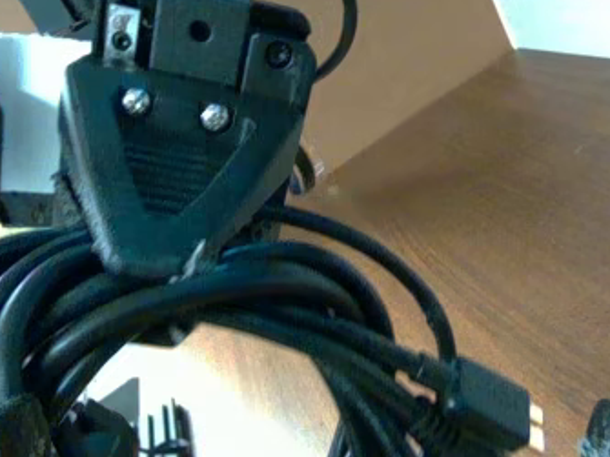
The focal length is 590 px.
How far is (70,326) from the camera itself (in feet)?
0.36

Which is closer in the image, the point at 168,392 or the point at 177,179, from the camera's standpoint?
the point at 177,179

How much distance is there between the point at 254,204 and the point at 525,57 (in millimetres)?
973

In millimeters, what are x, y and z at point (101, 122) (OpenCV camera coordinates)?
(-51, -26, 148)

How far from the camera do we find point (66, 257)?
11.9 cm

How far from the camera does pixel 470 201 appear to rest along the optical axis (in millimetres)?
733

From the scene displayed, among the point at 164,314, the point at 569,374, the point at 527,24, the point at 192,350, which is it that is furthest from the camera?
the point at 527,24

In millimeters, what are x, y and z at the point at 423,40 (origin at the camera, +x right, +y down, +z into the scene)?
(203, -322, 1006)

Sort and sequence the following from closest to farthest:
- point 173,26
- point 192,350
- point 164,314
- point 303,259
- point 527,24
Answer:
point 164,314 < point 303,259 < point 173,26 < point 192,350 < point 527,24

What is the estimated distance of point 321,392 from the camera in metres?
0.60

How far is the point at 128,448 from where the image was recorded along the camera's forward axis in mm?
484

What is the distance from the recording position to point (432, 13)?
3.265 feet

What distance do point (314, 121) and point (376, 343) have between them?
2.937 feet

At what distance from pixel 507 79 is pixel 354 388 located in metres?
0.94

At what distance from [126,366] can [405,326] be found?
18.01 inches

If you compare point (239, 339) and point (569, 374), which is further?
point (239, 339)

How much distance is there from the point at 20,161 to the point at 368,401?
0.13m

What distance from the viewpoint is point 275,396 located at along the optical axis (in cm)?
63.5

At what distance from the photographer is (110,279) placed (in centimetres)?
11.7

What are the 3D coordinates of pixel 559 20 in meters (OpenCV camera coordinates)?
(0.391, -0.319, 0.891)

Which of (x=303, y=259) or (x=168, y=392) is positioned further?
(x=168, y=392)

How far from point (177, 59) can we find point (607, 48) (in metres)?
0.83

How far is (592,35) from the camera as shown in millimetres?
841
